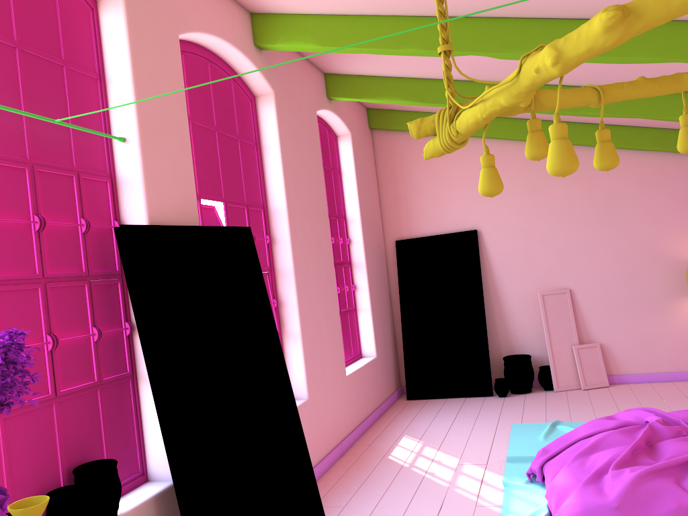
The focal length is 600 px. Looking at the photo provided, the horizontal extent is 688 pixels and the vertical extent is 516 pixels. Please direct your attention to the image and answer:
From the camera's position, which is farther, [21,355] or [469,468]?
[469,468]

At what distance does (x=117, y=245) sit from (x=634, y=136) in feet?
21.3

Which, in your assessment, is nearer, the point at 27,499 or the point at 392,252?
the point at 27,499

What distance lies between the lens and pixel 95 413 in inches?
126

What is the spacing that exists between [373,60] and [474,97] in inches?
147

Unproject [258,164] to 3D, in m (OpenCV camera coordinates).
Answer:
(-0.78, -0.92, 5.44)

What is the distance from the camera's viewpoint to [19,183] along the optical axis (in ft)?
9.53

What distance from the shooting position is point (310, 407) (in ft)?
17.8

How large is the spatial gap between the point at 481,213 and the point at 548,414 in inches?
113

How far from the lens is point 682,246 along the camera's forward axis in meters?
7.40

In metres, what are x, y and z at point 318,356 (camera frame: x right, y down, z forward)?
(-0.25, 0.88, 5.72)

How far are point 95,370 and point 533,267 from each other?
6.15m

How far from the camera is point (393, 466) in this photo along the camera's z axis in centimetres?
543

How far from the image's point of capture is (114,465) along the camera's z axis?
9.77 ft

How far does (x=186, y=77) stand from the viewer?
445cm

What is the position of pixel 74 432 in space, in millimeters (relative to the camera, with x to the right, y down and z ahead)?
(-1384, 859, 3056)

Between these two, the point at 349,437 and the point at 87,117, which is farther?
the point at 349,437

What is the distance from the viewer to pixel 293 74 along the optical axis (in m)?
5.96

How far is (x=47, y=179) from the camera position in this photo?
3.07m

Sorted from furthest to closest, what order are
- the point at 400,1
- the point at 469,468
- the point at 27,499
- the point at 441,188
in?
the point at 441,188, the point at 469,468, the point at 400,1, the point at 27,499

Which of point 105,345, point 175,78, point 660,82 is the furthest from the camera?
point 175,78

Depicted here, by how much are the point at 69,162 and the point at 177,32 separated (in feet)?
4.31

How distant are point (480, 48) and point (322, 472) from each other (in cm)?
386
